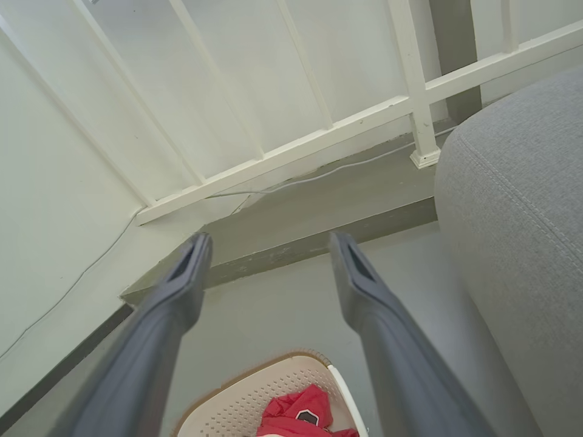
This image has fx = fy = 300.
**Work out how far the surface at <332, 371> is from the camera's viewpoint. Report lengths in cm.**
Roughly 41.0 centimeters

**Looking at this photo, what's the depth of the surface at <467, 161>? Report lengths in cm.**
Roughly 38.2 centimeters

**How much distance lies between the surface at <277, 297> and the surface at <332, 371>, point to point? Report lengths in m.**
Roughly 0.364 meters

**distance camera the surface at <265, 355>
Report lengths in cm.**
Roughly 64.9 centimeters

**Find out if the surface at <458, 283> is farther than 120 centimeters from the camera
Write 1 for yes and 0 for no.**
0

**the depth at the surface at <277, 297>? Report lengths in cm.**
Roughly 76.3 centimeters

